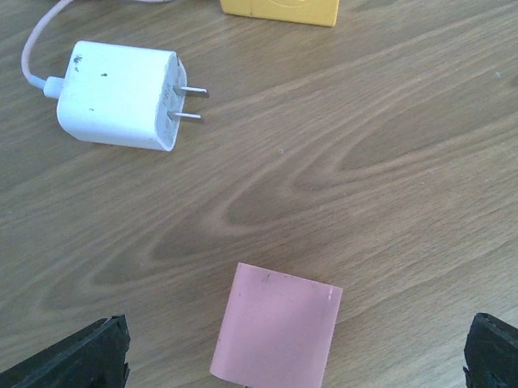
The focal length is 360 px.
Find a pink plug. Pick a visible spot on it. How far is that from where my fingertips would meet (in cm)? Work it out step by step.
Where the fingertips would meet: pixel (295, 339), depth ~ 9.5 cm
Pink plug: pixel (280, 315), depth ~ 13.0 cm
Forward = object depth - fingertip depth = 13.0 - 9.5 = 3.5 cm
Right of the fingertips ~ -0.5 cm
Down from the fingertips ~ 0.4 cm
Straight-line distance = sqrt(forward**2 + right**2 + down**2) = sqrt(3.5**2 + (-0.5)**2 + 0.4**2) = 3.6 cm
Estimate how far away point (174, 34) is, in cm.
18.6
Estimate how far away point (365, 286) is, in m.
0.160
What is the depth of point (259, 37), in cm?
18.5
